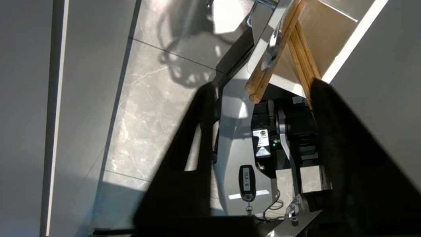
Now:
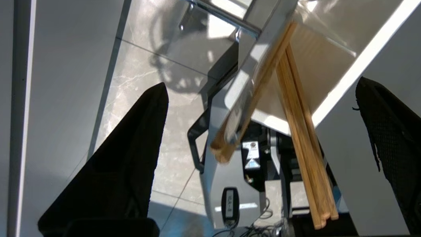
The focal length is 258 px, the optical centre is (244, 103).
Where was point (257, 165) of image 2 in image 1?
[268, 153]
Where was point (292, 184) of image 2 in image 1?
[302, 169]
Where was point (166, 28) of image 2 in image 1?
[174, 26]
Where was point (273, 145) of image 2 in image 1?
[282, 132]
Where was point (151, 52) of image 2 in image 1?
[161, 49]
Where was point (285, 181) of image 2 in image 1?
[295, 167]
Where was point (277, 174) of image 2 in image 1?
[286, 162]
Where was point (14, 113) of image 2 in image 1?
[49, 102]
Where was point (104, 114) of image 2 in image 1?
[118, 112]
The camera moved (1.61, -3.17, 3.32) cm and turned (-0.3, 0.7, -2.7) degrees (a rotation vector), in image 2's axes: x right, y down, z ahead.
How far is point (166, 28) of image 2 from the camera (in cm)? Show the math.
Same point in image 1: (174, 26)
Lens distortion: small
Corrected for the turn = (174, 26) rotated by (0.3, -0.7, 2.7) degrees = (174, 21)
Parallax in x = 174 - 166 = 8 px, too small to triangulate
Estimated depth: about 73.7 cm
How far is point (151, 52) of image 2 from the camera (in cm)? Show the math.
Same point in image 1: (161, 49)
Lens distortion: small
Corrected for the turn = (161, 49) rotated by (0.3, -0.7, 2.7) degrees = (160, 43)
Parallax in x = 160 - 151 = 9 px, too small to triangulate
Estimated depth: about 77.1 cm
